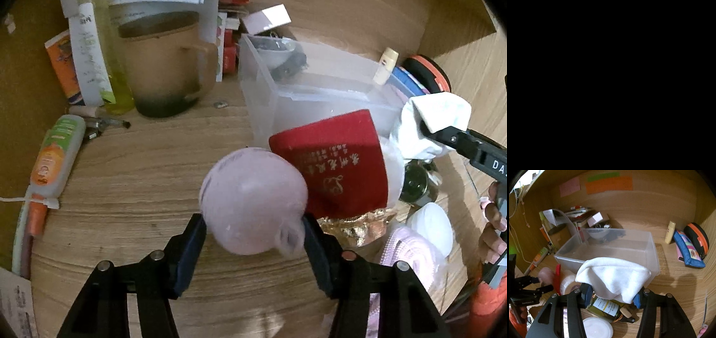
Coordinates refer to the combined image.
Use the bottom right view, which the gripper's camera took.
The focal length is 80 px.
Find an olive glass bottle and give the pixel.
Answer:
(604, 309)

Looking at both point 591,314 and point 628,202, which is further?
point 628,202

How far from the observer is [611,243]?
301 millimetres

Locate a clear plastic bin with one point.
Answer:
(655, 252)

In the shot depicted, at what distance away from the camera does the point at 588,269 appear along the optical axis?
92 millimetres

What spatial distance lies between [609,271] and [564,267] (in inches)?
7.76

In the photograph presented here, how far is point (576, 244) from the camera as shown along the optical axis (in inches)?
10.58

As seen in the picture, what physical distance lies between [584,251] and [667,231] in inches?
14.12

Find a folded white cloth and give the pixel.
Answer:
(614, 277)

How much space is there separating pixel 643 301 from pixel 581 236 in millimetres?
293

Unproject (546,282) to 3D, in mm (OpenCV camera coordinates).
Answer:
(-158, 65, 139)

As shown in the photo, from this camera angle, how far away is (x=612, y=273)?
8.7cm

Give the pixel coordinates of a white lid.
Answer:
(597, 327)

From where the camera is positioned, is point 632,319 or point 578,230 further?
point 578,230

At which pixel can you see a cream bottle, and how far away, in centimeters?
(670, 232), 25.0 centimeters

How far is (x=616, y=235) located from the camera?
0.27 m

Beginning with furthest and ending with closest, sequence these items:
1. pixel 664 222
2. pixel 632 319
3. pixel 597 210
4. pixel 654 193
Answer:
pixel 597 210
pixel 664 222
pixel 654 193
pixel 632 319

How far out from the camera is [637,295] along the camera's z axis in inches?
2.96

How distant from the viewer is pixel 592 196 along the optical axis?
28.4cm

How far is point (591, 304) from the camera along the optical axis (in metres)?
0.12

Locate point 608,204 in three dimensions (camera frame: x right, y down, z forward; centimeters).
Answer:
(-1.0, -22.7, 29.8)

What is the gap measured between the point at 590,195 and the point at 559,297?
39.1 centimetres
